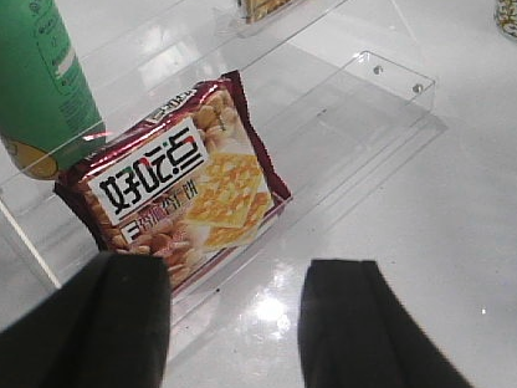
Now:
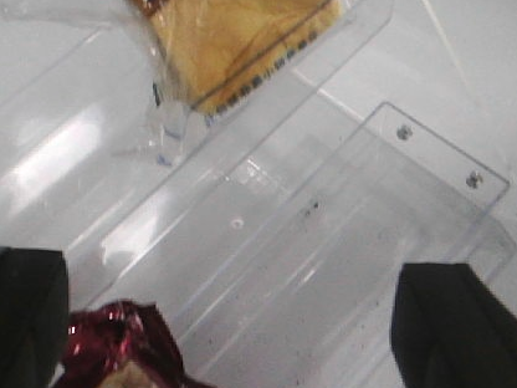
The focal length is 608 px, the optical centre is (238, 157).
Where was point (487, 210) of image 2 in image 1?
[429, 111]
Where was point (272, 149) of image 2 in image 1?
[297, 89]
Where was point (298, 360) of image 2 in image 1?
[312, 179]
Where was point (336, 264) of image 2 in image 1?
[337, 138]
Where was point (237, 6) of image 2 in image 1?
out of view
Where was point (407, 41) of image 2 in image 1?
[385, 38]
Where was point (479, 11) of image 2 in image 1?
[431, 22]
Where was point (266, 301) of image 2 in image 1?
[294, 156]
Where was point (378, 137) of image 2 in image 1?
[365, 81]
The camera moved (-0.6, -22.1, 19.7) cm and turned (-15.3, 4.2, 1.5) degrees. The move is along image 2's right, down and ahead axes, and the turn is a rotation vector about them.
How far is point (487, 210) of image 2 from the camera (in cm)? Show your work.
Match in image 1: (429, 111)
Lens distortion: small
Corrected for the turn = (429, 111) rotated by (15.3, -4.2, -1.5) degrees = (387, -62)
Shift in y = -62 − 210 = -272 px
Pixels from centre = -62 − 157 = -219 px
Depth = (focal length × move down − pixels from centre × move ahead) / shift = (608 × (-22.1) − (-219) × 19.7) / (-272) = (-13436.8 − (-4314.3)) / (-272) = -9122.5 / (-272) = 33.5 cm
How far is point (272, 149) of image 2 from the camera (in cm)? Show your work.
Match in image 1: (297, 89)
Lens distortion: small
Corrected for the turn = (297, 89) rotated by (15.3, -4.2, -1.5) degrees = (250, -85)
Shift in y = -85 − 149 = -234 px
Pixels from centre = -85 − 157 = -242 px
Depth = (focal length × move down − pixels from centre × move ahead) / shift = (608 × (-22.1) − (-242) × 19.7) / (-234) = (-13436.8 − (-4767.4)) / (-234) = -8669.4 / (-234) = 37.0 cm
